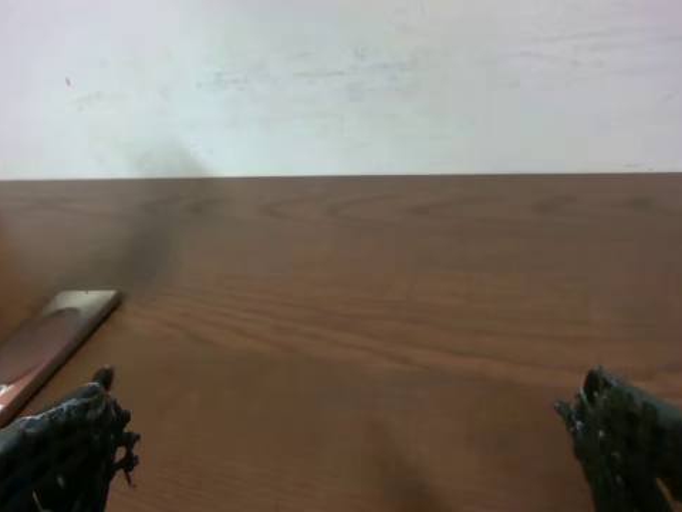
What's the range from the camera to pixel <367, 278>, in centimetres?
=> 42.2 cm
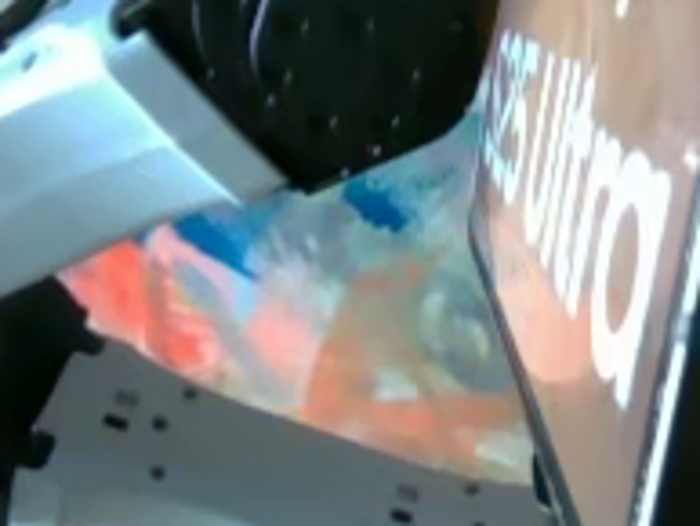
What's the range from the camera to pixel <212, 342>, in centimetres?
=> 114.6 cm
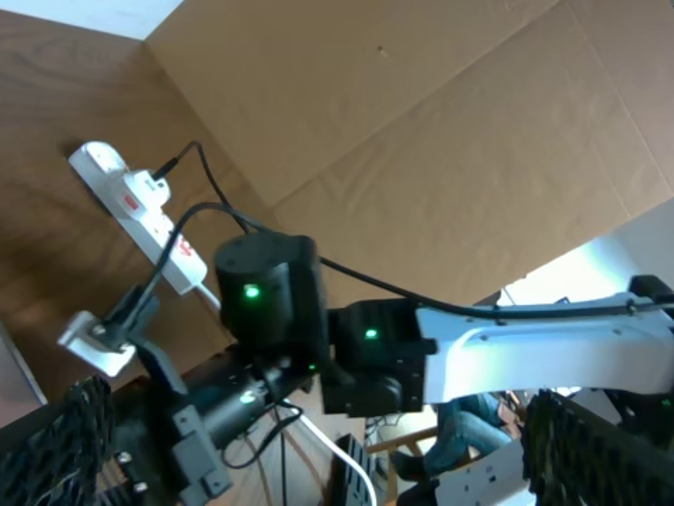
What's the range from the camera to pixel <476, 281>, in centimetres?
=> 96.2 cm
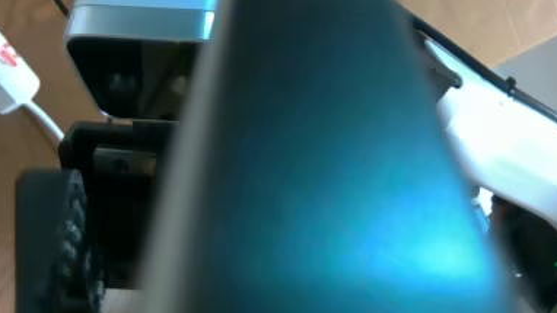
What's the range from the camera to pixel <121, 13>, in centimetres?
=> 12.7 cm
